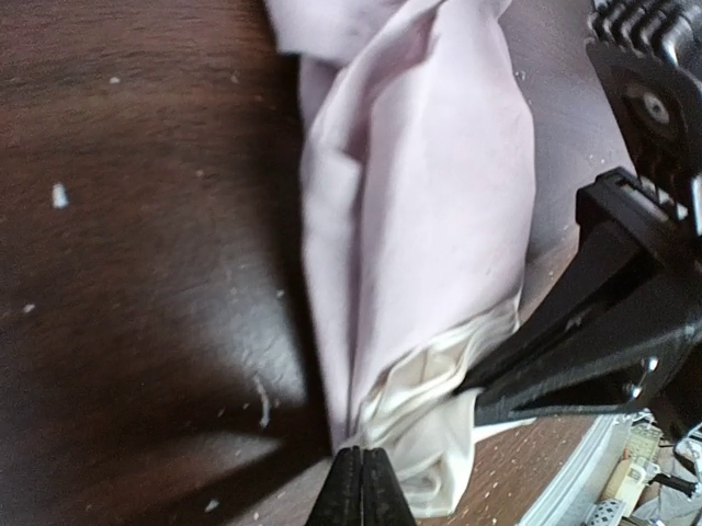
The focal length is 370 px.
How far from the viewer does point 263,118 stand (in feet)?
0.242

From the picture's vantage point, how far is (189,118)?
64 mm

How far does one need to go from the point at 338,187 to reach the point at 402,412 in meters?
0.062

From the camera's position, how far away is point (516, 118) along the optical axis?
107mm

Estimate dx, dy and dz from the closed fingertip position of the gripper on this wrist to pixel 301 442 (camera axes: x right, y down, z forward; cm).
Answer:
(-1.8, -0.6, 0.0)

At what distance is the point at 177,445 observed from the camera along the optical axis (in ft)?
0.236

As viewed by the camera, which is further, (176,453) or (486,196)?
(486,196)

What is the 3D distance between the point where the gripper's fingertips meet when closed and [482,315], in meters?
0.058

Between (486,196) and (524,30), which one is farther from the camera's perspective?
(524,30)

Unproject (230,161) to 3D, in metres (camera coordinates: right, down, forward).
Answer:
(-0.027, -0.023, 0.071)

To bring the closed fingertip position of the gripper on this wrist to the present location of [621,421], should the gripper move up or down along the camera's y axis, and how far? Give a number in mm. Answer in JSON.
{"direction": "down", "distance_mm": 193}

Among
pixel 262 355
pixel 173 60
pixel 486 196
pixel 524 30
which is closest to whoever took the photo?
pixel 173 60

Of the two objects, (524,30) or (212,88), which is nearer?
(212,88)

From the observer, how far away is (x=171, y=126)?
6.2cm

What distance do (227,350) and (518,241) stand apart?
99 millimetres

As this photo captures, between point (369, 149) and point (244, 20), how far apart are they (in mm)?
42

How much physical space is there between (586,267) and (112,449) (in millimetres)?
137

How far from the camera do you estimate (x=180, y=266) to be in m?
0.068

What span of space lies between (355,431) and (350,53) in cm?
9.6

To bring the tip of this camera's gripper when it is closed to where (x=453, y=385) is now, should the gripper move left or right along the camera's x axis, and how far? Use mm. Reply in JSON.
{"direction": "right", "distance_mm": 27}

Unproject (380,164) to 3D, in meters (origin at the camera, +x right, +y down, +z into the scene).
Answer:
(0.004, -0.024, 0.080)

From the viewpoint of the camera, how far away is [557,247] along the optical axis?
17.4cm

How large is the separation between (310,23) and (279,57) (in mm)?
11

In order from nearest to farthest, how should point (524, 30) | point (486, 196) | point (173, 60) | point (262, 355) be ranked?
point (173, 60), point (262, 355), point (486, 196), point (524, 30)

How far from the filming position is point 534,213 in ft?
0.498

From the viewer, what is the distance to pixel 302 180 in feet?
0.263

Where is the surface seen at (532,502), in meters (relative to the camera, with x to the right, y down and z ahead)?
(0.144, 0.192, 0.247)
